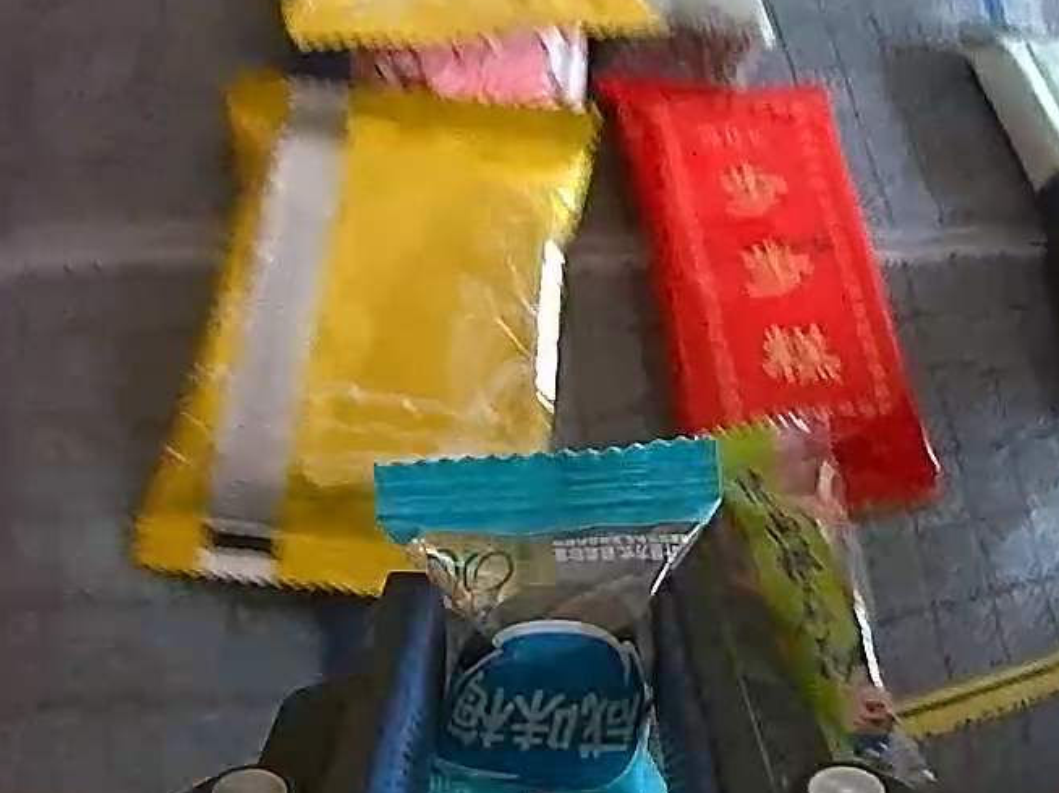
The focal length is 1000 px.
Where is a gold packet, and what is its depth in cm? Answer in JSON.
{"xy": [389, 296], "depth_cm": 17.7}
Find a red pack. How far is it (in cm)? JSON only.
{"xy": [766, 275], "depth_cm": 20.7}
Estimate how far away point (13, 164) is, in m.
0.192
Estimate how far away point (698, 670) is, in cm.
9.4
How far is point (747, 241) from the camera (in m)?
0.210
